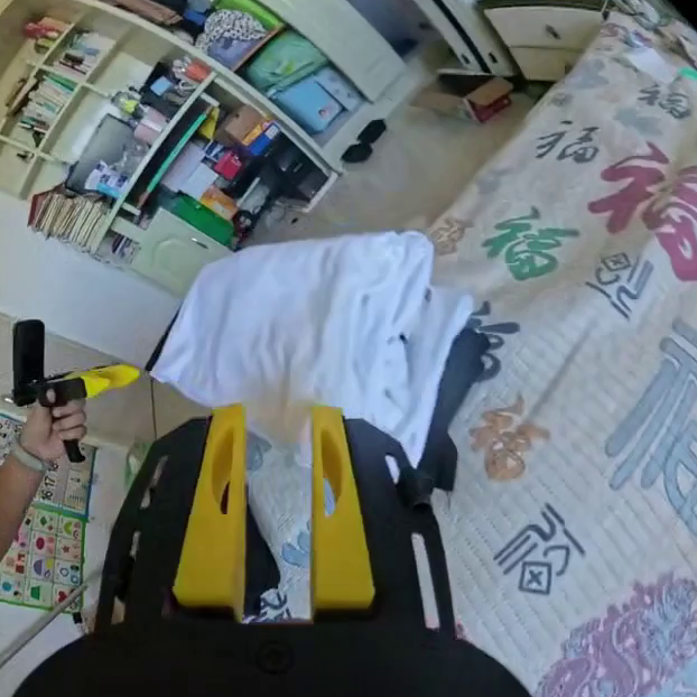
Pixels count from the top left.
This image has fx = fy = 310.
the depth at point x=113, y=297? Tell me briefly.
Point x=113, y=297 has a depth from the camera of 5.4 feet.
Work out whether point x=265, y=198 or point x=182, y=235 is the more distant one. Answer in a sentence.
When point x=265, y=198 and point x=182, y=235 are compared by camera distance, the farther is point x=265, y=198.
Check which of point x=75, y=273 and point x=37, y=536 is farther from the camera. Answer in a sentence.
In terms of distance to the camera, between point x=75, y=273 and point x=37, y=536 the larger belongs to point x=75, y=273.
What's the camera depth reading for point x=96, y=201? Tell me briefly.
Measured from the camera, point x=96, y=201 is 3.7 feet away.
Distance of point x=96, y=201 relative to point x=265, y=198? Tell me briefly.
Point x=265, y=198 and point x=96, y=201 are 3.0 feet apart.
